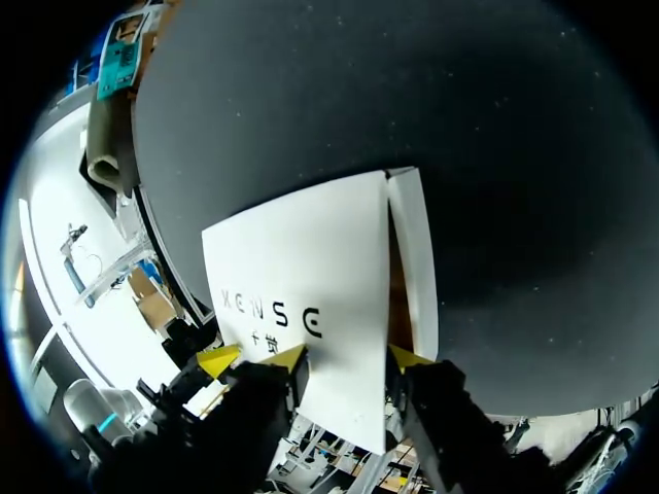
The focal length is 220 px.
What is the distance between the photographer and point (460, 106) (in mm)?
70

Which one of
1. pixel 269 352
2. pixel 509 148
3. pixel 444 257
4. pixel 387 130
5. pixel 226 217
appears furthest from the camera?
pixel 226 217

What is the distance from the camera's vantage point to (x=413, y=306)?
9.3cm

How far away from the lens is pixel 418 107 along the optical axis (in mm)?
81

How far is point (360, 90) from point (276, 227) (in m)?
0.090

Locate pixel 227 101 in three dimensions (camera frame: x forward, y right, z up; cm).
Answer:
(13.0, -10.3, 14.3)

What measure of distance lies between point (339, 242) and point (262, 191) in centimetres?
11.0

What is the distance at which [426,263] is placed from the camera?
103mm

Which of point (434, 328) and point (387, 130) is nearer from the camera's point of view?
point (387, 130)

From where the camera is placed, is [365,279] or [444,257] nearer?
[365,279]

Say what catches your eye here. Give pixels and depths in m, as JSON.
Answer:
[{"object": "top panel", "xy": [310, 268], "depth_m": 0.103}]

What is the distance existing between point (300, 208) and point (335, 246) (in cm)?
2.8

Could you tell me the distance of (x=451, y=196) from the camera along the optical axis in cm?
9.6

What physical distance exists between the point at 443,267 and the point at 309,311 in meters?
0.081

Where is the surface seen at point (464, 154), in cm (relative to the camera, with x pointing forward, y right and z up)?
(8.2, 5.8, 5.2)

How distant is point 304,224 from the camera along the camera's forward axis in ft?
0.333

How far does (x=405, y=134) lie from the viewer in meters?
0.092

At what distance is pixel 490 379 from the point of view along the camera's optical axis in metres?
0.139
